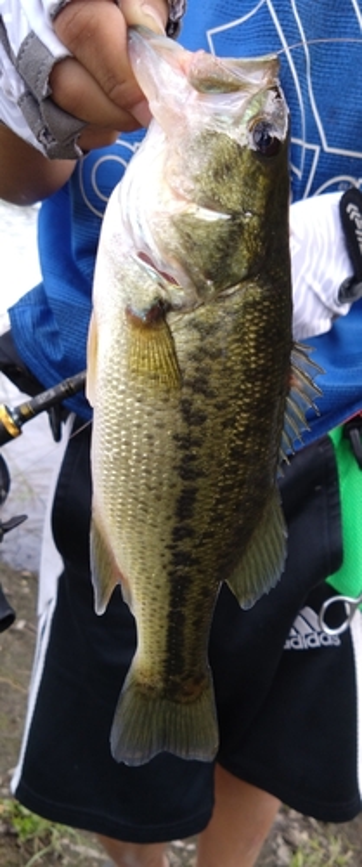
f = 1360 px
the fish tail fin seen at <163, 725> depth: 69.5 centimetres
the surface at <338, 212> vs the surface at <279, 162> closest: the surface at <279, 162>
viewer distance to the surface at <96, 711>: 85.5 centimetres
measured depth of the surface at <267, 470>: 64.3 centimetres
